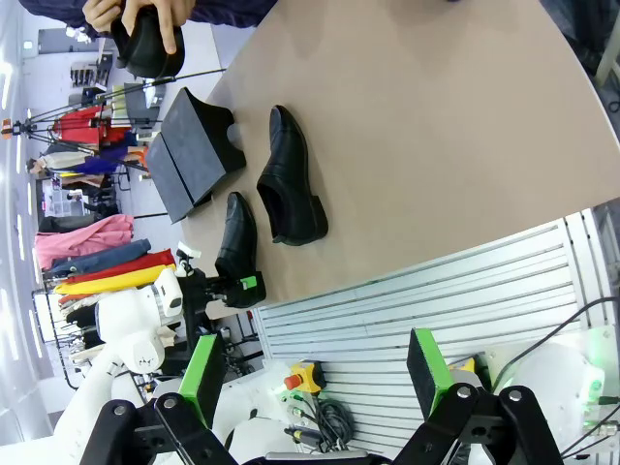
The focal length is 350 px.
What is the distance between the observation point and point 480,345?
0.57 meters

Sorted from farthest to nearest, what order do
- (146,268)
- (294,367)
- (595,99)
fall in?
1. (146,268)
2. (294,367)
3. (595,99)

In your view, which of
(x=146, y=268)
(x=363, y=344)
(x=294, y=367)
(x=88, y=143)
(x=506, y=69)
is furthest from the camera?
(x=88, y=143)

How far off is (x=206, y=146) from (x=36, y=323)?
12.586 feet

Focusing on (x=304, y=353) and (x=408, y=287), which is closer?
(x=408, y=287)

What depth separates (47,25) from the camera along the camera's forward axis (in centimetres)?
288.8

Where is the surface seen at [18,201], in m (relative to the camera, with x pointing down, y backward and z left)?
(-0.457, -3.142, 3.421)

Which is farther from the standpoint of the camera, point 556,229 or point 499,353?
point 499,353

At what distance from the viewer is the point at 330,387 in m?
0.93

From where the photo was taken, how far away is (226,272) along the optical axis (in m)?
0.81

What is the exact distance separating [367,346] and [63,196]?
424.6 centimetres

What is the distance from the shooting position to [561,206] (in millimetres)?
329

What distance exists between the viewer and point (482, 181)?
0.40 m

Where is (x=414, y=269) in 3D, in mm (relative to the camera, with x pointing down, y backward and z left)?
(58, -667, -204)

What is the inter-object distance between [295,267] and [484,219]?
414mm

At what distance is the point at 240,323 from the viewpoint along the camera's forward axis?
9.274ft

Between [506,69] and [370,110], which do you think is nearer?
[506,69]

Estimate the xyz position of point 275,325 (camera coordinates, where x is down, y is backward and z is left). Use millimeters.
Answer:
(270, -1098, 106)

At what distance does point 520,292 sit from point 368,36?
0.47 meters

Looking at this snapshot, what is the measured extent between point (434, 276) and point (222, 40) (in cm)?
273.6

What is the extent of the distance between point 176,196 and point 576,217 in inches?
38.77

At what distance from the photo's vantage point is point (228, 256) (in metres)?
0.80

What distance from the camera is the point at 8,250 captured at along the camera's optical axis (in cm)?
297.3
